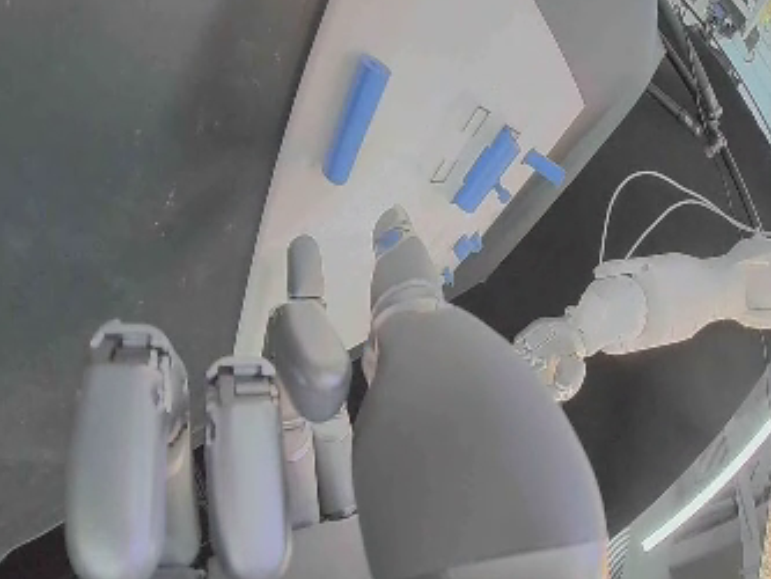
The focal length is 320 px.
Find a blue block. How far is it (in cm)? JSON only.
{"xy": [369, 79], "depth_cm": 11.6}
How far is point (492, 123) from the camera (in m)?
0.212
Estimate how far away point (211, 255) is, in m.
0.157
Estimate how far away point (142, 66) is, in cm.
7.0
